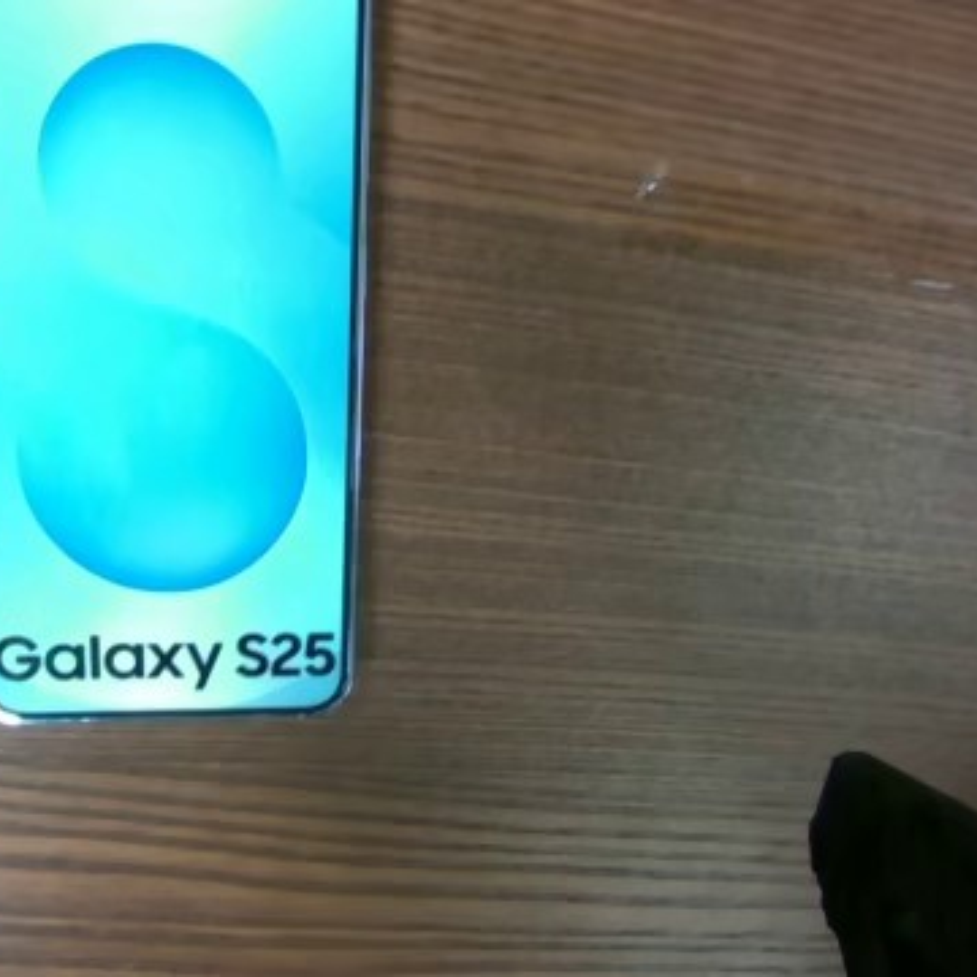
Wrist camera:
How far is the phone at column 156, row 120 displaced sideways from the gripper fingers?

41 mm to the left

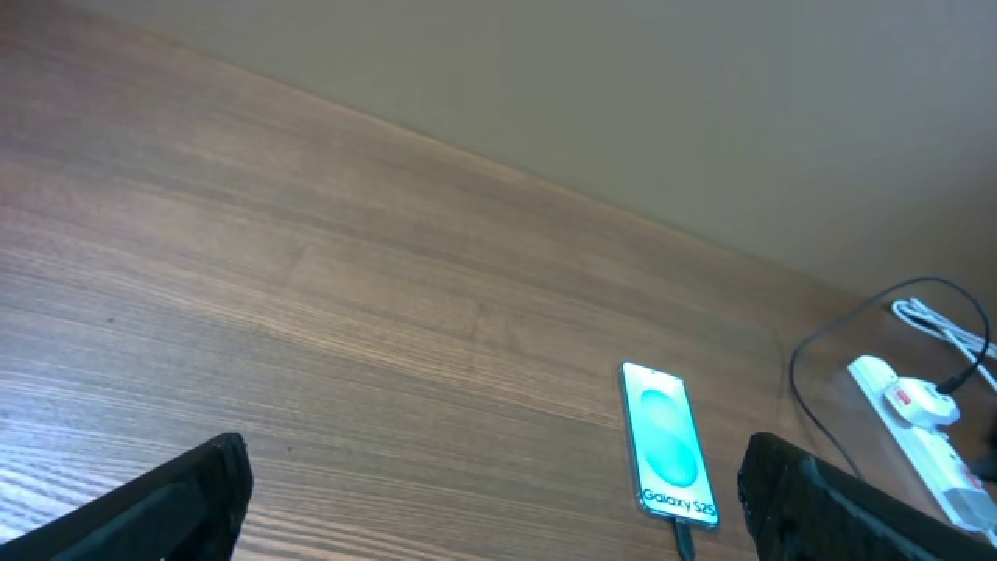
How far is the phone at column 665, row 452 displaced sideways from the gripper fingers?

138 mm to the right

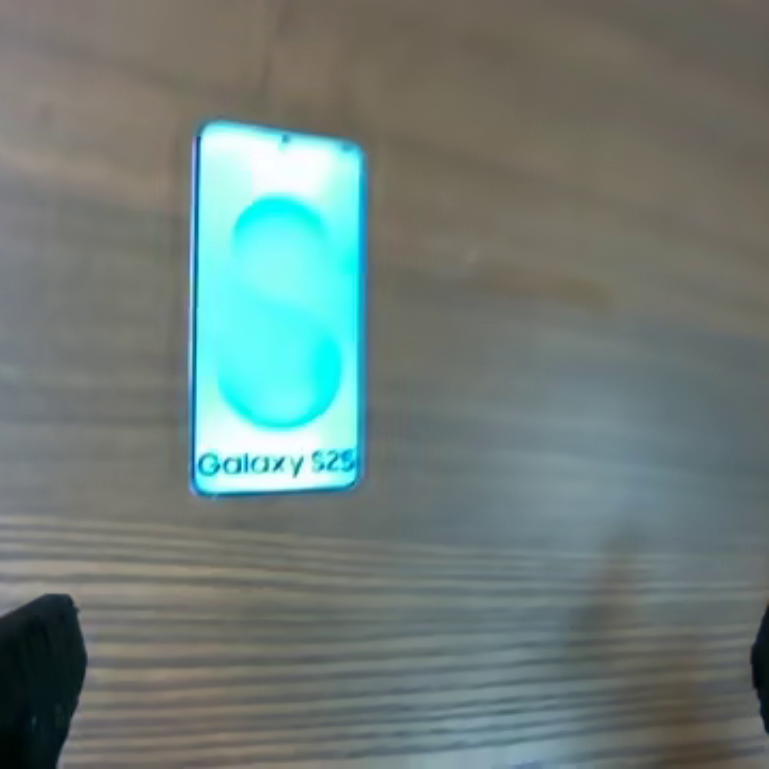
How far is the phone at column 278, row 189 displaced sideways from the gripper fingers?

59 mm to the left

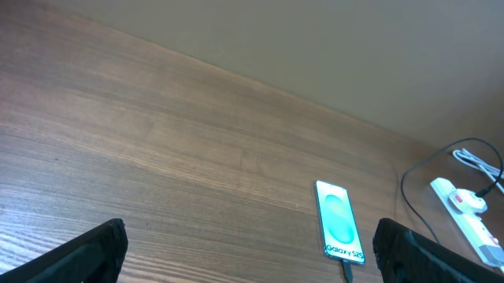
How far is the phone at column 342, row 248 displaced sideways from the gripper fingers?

137 mm to the right

